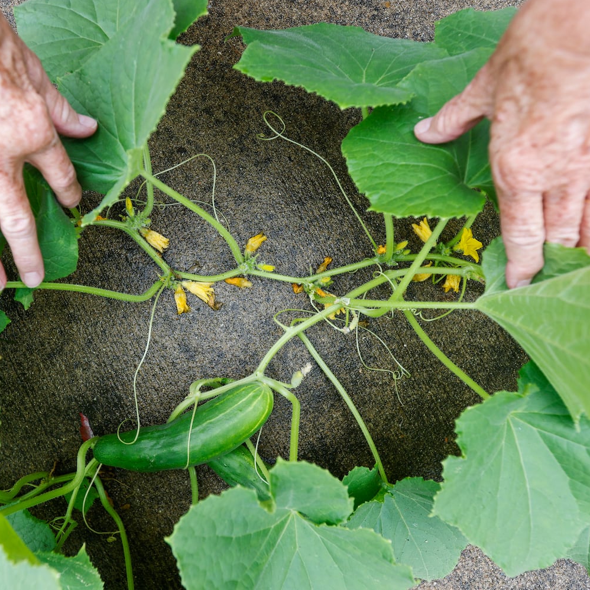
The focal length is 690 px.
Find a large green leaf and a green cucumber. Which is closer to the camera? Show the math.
Large green leaf: at (542, 476), depth ≈ 39.8 cm
Green cucumber: at (204, 437), depth ≈ 50.2 cm
Comparison: 39.8 < 50.2
Closer to the camera: large green leaf
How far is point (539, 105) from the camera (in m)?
0.33
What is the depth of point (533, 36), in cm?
32.6
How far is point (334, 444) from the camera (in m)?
0.57
